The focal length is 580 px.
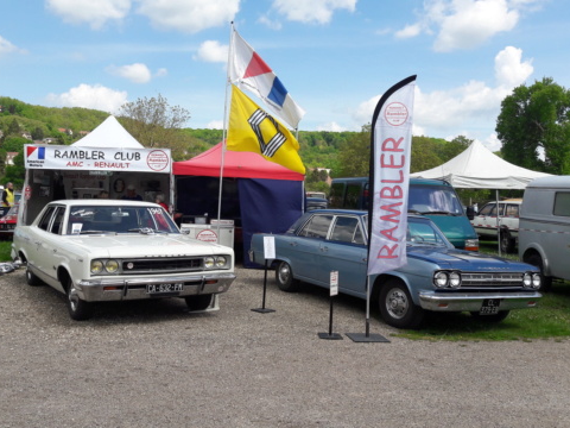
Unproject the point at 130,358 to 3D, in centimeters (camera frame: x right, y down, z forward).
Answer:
(-155, 145, 574)

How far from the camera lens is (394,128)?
6.87m

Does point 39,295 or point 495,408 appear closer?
point 495,408

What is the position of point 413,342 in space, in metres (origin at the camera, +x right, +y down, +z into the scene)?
(1.53, 1.53, 6.89)

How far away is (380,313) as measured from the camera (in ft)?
27.2

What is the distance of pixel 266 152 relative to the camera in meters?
11.4

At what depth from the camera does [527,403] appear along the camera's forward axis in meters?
4.93

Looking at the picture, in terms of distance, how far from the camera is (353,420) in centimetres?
434

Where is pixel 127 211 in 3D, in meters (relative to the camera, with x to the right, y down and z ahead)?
(-2.37, -0.05, 8.61)

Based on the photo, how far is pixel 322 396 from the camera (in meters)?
4.84

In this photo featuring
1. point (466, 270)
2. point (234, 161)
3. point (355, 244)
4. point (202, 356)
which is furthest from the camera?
point (234, 161)

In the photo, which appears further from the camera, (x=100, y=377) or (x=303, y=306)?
(x=303, y=306)

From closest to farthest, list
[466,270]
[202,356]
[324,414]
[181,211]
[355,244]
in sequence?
[324,414] < [202,356] < [466,270] < [355,244] < [181,211]

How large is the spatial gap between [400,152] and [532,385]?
2.90 meters

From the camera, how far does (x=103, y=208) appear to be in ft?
27.8

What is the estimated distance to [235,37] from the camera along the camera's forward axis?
1152cm

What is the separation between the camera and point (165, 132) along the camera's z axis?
44.6 meters

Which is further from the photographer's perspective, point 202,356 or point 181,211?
point 181,211

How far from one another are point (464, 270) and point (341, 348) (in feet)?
6.03

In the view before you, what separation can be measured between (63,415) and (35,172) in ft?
38.0

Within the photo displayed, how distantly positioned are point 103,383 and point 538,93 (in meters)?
45.9

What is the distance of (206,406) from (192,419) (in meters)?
0.29

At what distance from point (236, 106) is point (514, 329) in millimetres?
6303
